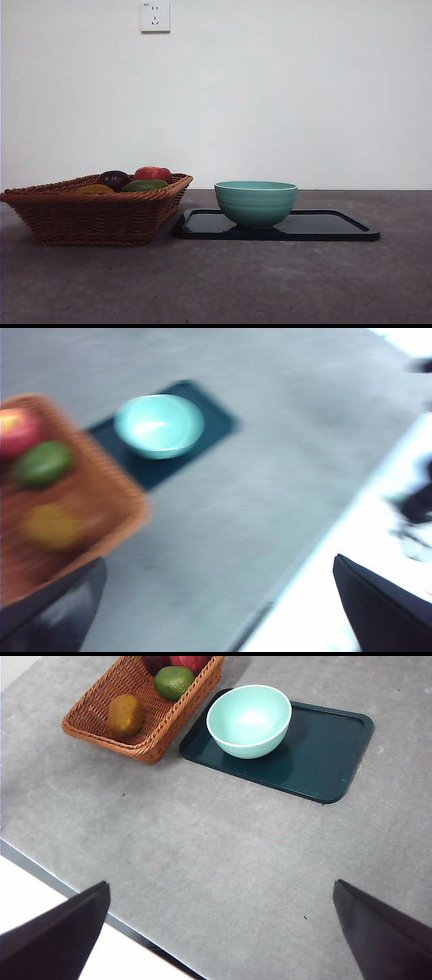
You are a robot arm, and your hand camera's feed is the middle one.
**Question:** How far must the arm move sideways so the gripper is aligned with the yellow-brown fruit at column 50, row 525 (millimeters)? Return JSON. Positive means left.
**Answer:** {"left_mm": 214}

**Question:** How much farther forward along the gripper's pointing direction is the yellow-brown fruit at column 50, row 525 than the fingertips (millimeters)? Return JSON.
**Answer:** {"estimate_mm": 240}

